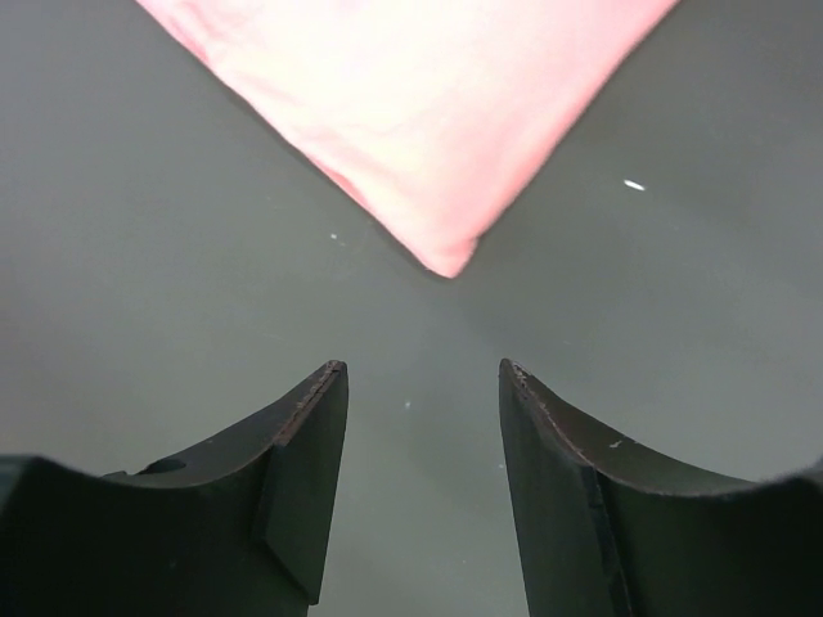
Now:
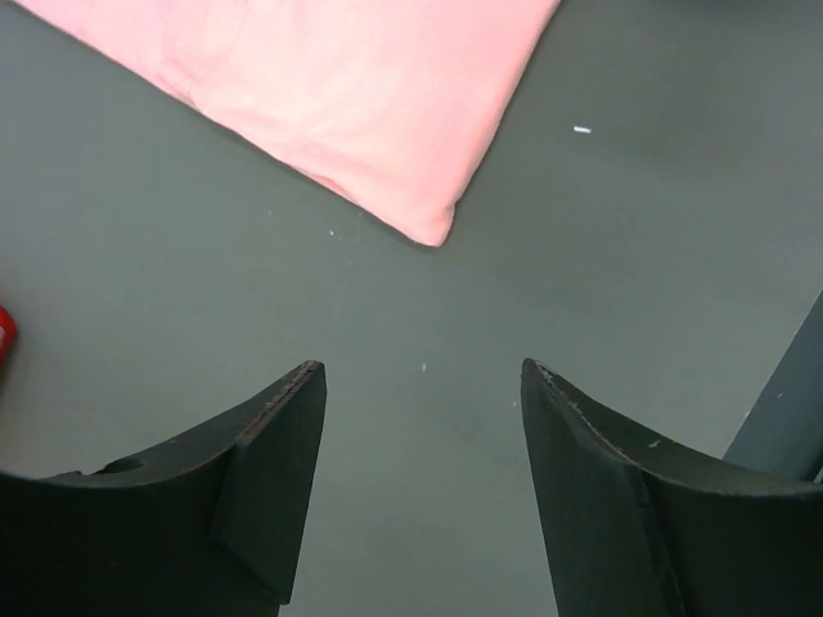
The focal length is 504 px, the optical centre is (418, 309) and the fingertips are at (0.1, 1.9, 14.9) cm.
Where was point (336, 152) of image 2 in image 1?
[357, 149]
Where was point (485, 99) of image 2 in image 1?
[538, 129]
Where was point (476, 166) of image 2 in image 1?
[511, 201]
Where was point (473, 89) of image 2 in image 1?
[528, 115]
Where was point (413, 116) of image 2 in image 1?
[453, 130]
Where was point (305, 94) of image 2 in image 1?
[335, 77]
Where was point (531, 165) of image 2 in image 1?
[571, 211]
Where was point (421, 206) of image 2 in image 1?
[441, 231]
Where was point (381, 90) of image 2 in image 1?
[422, 93]
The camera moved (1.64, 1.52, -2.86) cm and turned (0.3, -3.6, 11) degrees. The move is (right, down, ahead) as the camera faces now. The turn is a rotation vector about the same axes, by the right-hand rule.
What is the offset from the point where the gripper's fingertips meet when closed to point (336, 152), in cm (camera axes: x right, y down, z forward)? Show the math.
Match in image 1: (357, 149)
Lens distortion: small
Corrected for the turn = (357, 149) rotated by (-0.3, 3.6, -11) degrees = (360, 164)
Parallax in x = 360 - 336 = 24 px
Pixels from centre = 360 - 418 = -58 px
Depth = (focal length × move right - pixels from centre × move ahead) / parallax = (504 × 1.64 - (-58) × (-2.86)) / 24 = (826.56 - 165.88) / 24 = 660.68 / 24 = 27.5 cm
Right of the camera = (x - centre x) × depth / focal length = (336 - 418) × 27.5 / 504 = -4.5 cm
Down from the camera = (y - centre y) × depth / focal length = (152 - 309) × 27.5 / 504 = -8.6 cm
From the fingertips = (right, down, depth) - fingertips = (-4.5, -8.6, 27.5) - (0.1, 1.9, 14.9) = (-4.6, -10.5, 12.6) cm
Between the fingers? no
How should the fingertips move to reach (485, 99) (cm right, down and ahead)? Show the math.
Match in image 1: (538, 129)
Lens distortion: small
Corrected for the turn = (538, 129) rotated by (-0.3, 3.6, -11) degrees = (534, 106)
Parallax in x = 534 - 485 = 49 px
Pixels from centre = 534 - 418 = 116 px
Depth = (focal length × move right - pixels from centre × move ahead) / parallax = (504 × 1.64 - 116 × (-2.86)) / 49 = (826.56 - (-331.76)) / 49 = 1158.32 / 49 = 23.6 cm
Right of the camera = (x - centre x) × depth / focal length = (485 - 418) × 23.6 / 504 = 3.1 cm
Down from the camera = (y - centre y) × depth / focal length = (99 - 309) × 23.6 / 504 = -9.8 cm
From the fingertips = (right, down, depth) - fingertips = (3.1, -9.8, 23.6) - (0.1, 1.9, 14.9) = (3.0, -11.7, 8.7) cm
Between the fingers? no
